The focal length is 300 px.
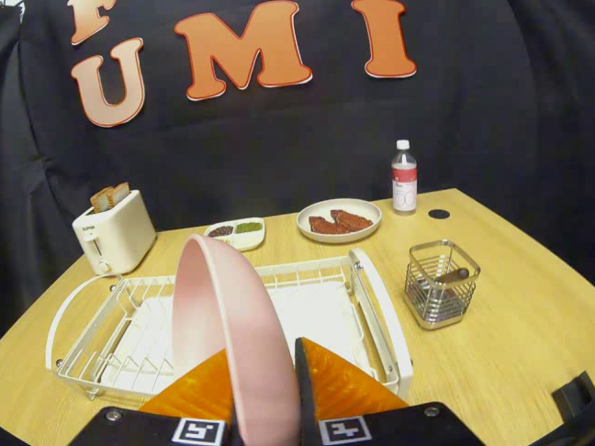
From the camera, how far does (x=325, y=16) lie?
625 mm

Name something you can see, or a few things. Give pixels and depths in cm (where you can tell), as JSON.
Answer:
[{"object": "plate", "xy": [233, 333], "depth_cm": 9.2}, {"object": "wooden table", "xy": [527, 333]}]

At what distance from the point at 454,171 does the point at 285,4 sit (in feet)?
2.439

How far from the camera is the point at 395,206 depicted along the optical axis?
711mm

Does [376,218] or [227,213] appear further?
[227,213]

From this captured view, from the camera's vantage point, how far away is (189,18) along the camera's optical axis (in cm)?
61.3

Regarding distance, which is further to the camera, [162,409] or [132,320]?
[132,320]

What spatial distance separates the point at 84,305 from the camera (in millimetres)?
464

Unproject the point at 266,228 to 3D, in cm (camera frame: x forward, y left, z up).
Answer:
(75.9, 7.7, -1.5)

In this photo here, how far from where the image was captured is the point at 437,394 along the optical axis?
0.775 feet

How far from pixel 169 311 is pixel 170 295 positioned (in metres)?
0.054

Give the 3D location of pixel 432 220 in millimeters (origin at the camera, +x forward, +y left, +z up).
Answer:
(657, -319, 5)

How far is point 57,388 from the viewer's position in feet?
0.883

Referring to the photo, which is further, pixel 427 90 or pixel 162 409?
pixel 427 90

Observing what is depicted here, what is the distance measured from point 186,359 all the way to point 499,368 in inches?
12.76

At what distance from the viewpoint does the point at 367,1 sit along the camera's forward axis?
0.597m

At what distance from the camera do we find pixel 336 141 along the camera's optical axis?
79.7 centimetres

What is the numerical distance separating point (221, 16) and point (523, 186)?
1.109 meters
